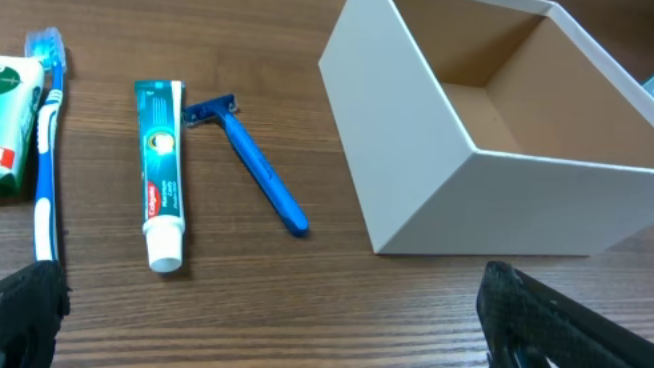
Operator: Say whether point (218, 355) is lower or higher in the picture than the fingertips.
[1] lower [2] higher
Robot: 1
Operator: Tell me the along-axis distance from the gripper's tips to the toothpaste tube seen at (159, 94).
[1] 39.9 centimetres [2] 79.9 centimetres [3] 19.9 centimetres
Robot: 3
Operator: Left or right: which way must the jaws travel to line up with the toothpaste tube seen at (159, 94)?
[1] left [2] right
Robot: 1
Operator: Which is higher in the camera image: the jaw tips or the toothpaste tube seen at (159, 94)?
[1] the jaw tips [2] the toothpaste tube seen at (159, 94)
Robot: 2
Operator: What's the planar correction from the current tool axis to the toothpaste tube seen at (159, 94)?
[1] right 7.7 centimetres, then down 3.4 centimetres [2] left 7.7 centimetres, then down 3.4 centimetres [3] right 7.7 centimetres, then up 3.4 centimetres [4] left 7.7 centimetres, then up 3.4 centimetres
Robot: 2
